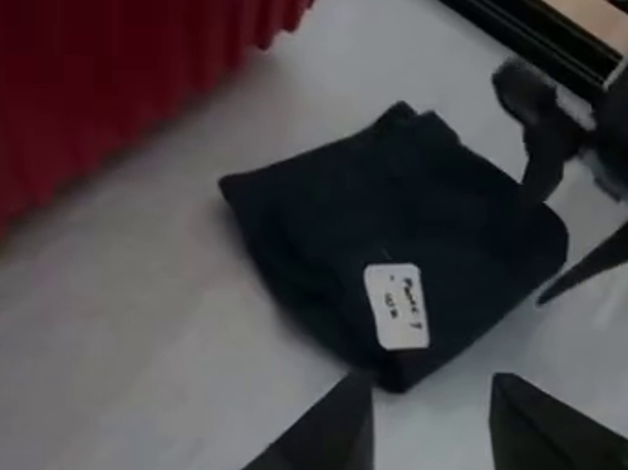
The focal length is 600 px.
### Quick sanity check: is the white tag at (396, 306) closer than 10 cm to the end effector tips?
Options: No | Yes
No

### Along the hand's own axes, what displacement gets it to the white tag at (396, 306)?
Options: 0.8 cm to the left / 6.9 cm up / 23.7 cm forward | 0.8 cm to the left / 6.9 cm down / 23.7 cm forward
0.8 cm to the left / 6.9 cm down / 23.7 cm forward

